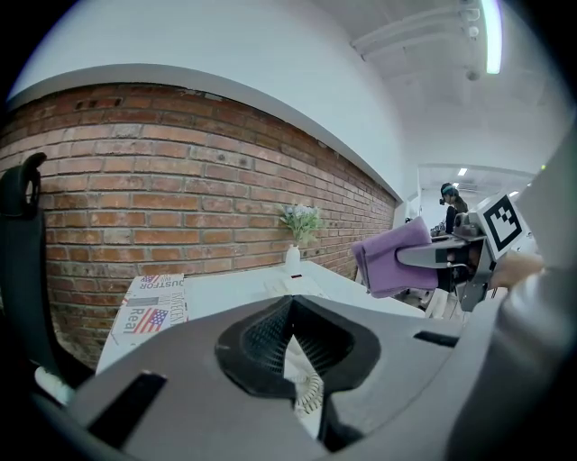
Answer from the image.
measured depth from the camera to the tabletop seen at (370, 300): 410mm
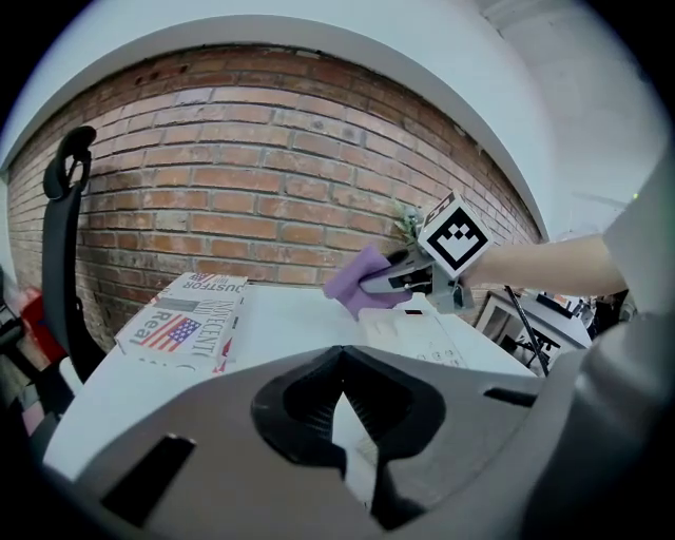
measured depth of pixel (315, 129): 330mm
